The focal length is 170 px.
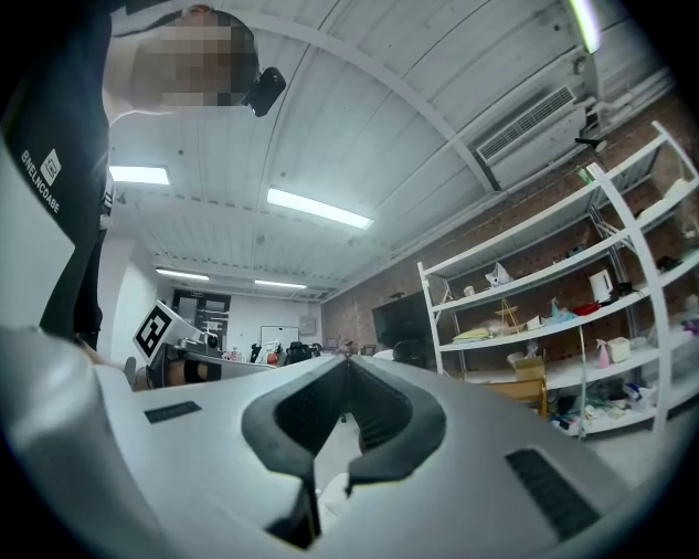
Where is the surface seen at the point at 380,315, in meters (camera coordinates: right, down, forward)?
(0.495, 0.578, 2.614)

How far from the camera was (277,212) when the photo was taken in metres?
2.060

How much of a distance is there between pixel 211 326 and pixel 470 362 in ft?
19.543

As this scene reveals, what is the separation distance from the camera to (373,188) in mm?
1828

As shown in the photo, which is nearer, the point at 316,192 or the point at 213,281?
the point at 316,192

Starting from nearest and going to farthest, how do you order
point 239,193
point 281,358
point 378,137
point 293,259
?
point 378,137 < point 239,193 < point 281,358 < point 293,259

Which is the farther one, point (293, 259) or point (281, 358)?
point (293, 259)

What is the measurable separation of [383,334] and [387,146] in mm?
2459

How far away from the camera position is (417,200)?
202.2 centimetres

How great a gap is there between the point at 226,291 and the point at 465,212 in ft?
18.663

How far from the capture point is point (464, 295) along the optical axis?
73.28 inches

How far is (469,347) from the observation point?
1.237 m

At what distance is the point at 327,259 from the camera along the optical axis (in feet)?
11.379

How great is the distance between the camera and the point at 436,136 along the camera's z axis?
1.182m

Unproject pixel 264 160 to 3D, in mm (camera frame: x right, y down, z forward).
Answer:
(-862, -1190, 1355)

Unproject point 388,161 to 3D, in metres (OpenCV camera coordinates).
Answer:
(0.400, -1.226, 1.491)

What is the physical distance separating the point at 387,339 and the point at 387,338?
1.8cm

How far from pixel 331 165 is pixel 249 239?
188.8 cm

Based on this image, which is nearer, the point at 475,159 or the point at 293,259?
the point at 475,159

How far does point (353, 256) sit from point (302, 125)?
2.567 meters

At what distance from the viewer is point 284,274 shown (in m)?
3.961

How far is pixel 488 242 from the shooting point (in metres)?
1.182

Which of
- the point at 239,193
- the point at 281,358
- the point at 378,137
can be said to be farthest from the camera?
the point at 281,358
